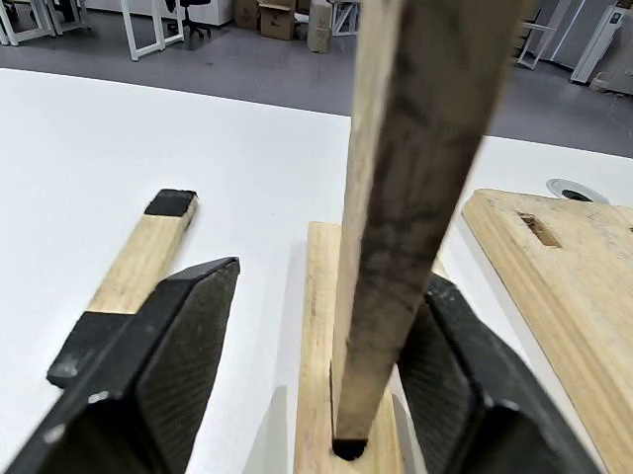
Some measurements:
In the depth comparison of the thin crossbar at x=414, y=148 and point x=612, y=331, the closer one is the thin crossbar at x=414, y=148.
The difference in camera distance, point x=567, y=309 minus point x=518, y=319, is -26 mm.
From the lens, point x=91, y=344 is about 119 mm away.
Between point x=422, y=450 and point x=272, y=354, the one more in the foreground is point x=422, y=450.
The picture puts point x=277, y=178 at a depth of 258 mm.
